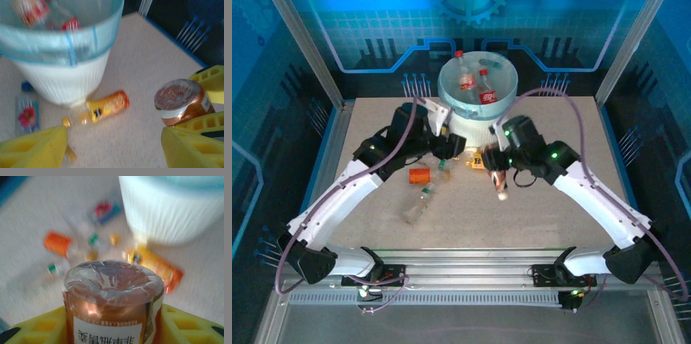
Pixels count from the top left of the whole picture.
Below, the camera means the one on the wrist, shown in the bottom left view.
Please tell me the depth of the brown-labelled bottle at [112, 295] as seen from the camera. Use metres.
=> 0.060 m
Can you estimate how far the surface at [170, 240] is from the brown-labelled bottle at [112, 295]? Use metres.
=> 0.290 m
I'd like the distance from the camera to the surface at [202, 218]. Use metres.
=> 0.217 m
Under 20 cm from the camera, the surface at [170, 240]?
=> No
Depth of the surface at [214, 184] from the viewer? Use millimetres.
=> 148 mm
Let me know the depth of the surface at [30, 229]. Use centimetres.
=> 47.4 cm
